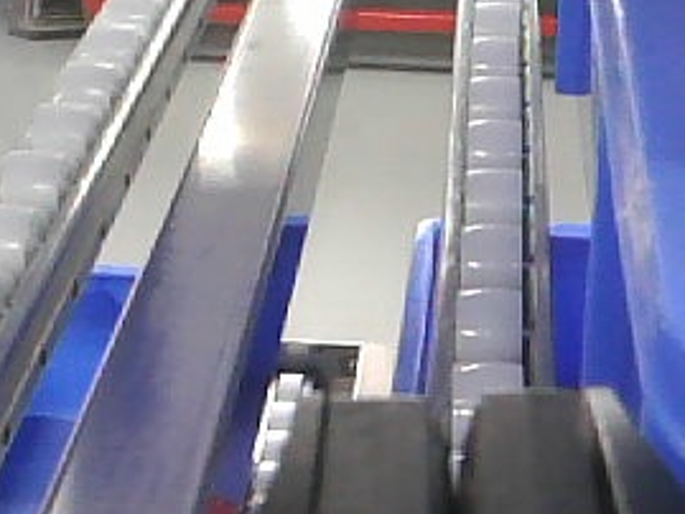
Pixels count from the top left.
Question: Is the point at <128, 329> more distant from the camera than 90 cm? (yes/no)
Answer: no

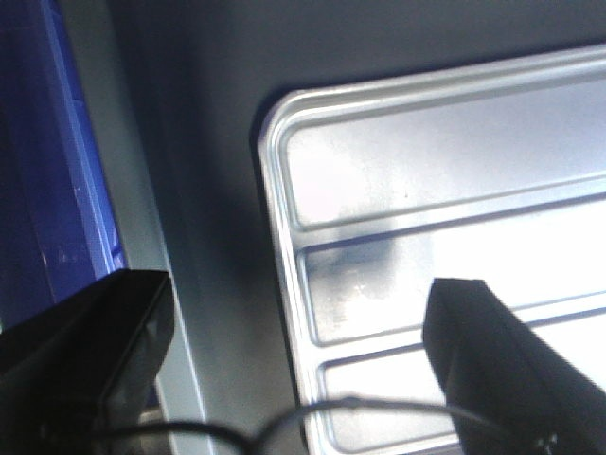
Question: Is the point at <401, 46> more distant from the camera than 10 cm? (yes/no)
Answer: yes

